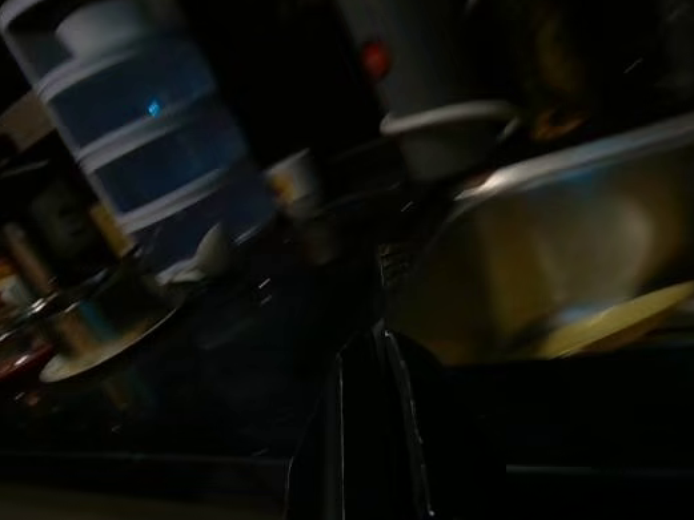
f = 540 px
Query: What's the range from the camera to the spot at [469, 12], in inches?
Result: About 23.1 in.
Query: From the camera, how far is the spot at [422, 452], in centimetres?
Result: Looks like 7.3 cm.
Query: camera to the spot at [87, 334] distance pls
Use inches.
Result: Estimated at 22.6 in.
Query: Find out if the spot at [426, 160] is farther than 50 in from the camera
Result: nope
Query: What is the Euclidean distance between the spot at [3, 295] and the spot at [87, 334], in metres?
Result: Estimated: 0.572 m.
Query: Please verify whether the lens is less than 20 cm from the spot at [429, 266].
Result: nope
